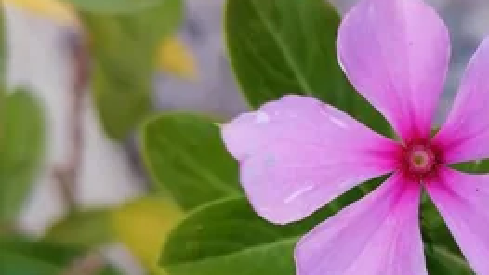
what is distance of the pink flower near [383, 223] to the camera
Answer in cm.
approx. 19.5cm
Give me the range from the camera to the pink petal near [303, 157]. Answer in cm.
approx. 19.1cm
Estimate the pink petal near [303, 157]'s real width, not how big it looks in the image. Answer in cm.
approx. 1.4cm
